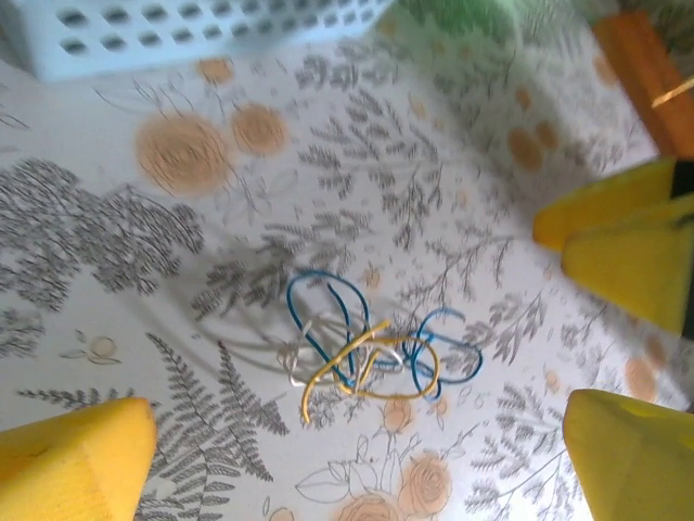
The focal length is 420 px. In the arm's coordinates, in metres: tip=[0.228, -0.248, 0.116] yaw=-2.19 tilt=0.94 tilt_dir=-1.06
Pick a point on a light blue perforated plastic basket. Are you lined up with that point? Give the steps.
Light blue perforated plastic basket: pixel (63, 38)
Where the gripper would land, going straight down: (236, 421)
Gap right in the image ~ -0.086 m
Gap up in the image ~ 0.131 m
Image right, in the arm's axes = (cos(yaw), sin(yaw)) = (cos(-2.19), sin(-2.19)) = (-0.580, -0.814)
Image up, in the arm's axes = (-sin(yaw), cos(yaw)) = (0.814, -0.580)
Move = gap right * image right + gap up * image up = -0.086 * (-0.580, -0.814) + 0.131 * (0.814, -0.580) = (0.157, -0.006) m
New position = tip + move = (0.228, -0.248) + (0.157, -0.006) = (0.385, -0.254) m
Distance to move = sqrt(0.157**2 + (-0.006)**2) = 0.157 m
Lined up (within 0.02 m)? 0.157 >= 0.02, so no
